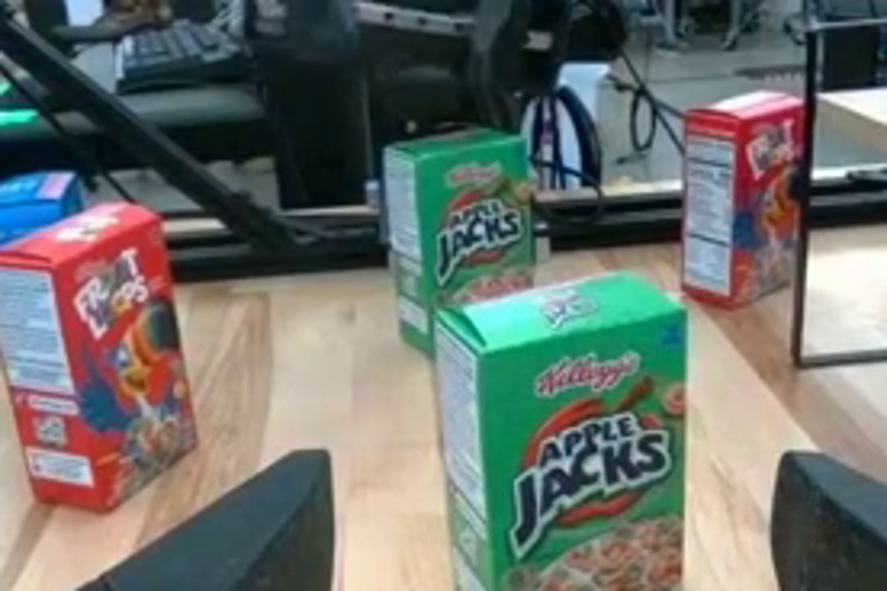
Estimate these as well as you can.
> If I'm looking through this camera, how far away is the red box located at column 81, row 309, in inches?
17.3 inches.
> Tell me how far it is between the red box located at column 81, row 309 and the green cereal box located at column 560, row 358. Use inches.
9.0 inches.
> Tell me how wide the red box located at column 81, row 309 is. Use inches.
3.0 inches.
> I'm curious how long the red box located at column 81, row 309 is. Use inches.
5.0 inches.
